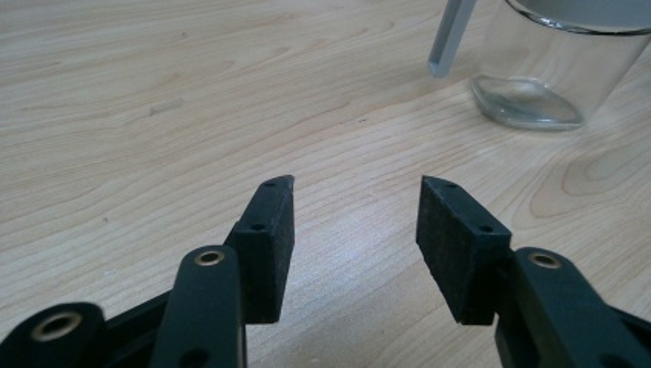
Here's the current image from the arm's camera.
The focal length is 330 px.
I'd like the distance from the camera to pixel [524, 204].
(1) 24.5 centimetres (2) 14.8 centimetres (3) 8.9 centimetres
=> 1
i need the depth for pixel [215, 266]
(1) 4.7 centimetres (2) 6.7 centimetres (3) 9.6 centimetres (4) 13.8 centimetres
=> 2
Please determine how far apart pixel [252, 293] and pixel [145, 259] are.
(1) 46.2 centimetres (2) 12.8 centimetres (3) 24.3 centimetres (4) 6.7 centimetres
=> 2
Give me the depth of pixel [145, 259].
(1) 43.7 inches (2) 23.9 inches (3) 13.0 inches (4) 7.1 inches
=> 4
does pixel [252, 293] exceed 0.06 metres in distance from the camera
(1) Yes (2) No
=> 1
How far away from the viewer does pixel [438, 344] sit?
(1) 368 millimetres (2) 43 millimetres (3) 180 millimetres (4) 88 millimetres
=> 3
